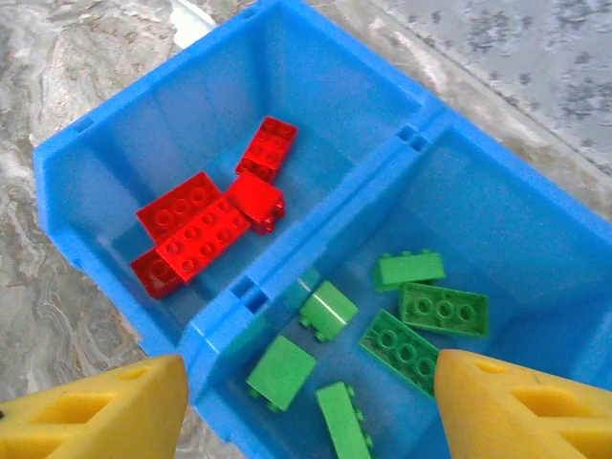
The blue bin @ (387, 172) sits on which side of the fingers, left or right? Right
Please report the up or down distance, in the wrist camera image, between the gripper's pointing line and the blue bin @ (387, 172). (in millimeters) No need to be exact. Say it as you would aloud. Nine millimetres up
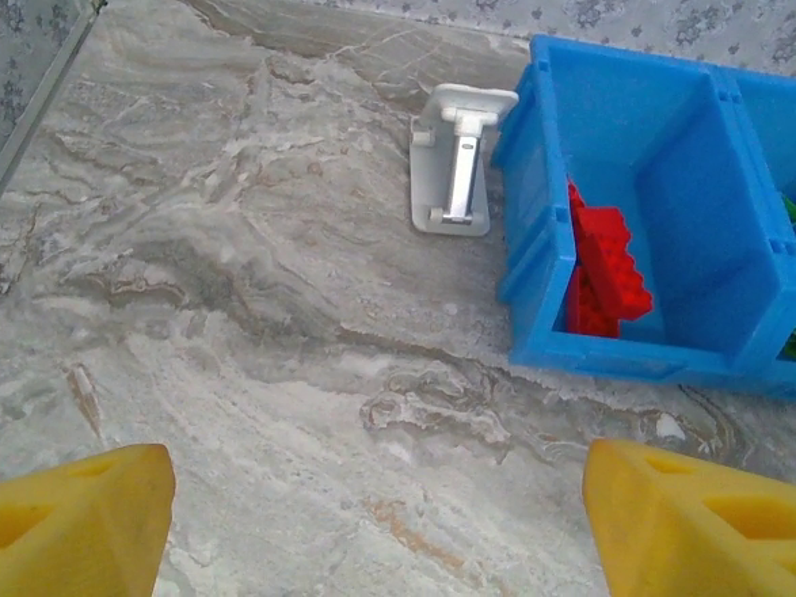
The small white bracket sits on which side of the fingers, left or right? Right
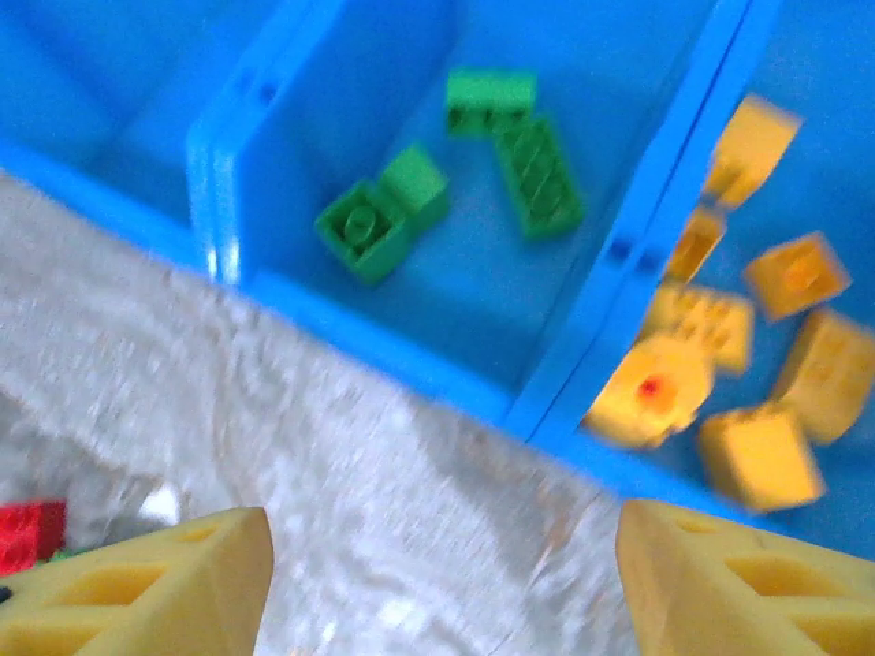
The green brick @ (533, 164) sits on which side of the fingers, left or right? Right
